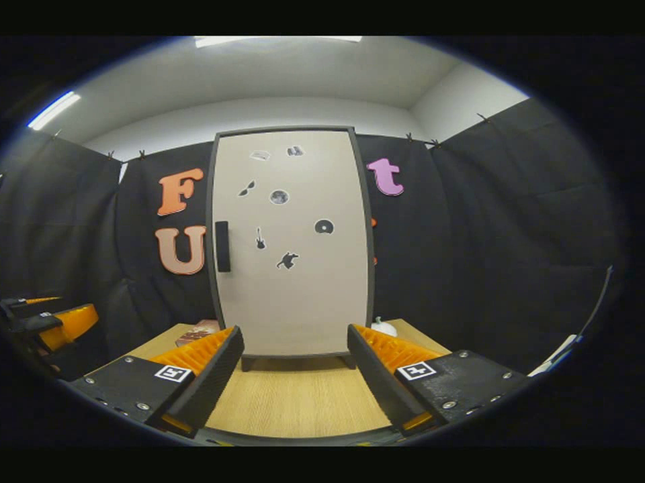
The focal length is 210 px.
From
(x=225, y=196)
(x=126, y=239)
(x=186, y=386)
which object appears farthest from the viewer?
(x=126, y=239)

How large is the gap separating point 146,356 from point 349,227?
940mm

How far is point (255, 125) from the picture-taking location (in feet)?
3.828

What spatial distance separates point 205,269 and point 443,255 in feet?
4.330

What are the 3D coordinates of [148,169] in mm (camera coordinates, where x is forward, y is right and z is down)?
(803, -1032, -558)

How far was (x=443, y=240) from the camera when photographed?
40.44 inches

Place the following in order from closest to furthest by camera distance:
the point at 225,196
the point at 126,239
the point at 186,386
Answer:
the point at 186,386
the point at 225,196
the point at 126,239

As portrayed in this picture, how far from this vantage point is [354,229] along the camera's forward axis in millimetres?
496

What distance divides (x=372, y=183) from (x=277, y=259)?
0.850 metres

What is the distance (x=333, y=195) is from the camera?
49.5 cm

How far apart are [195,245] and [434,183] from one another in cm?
140.6

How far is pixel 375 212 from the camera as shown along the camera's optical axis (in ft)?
3.587

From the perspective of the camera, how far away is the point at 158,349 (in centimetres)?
50.4

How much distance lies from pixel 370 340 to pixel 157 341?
981 millimetres

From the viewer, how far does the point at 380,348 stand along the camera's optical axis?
0.345 feet

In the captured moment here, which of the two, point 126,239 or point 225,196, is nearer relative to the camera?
point 225,196

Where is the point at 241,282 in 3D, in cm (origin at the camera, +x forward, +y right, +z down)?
(46.3, -19.7, 11.2)

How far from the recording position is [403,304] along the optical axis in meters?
1.086

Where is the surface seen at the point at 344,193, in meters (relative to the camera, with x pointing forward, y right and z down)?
(0.497, 0.057, -0.137)

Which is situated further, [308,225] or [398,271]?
[398,271]

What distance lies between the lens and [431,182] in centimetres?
105.7

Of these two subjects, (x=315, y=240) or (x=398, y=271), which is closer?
(x=315, y=240)

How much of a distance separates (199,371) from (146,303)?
132.0 centimetres
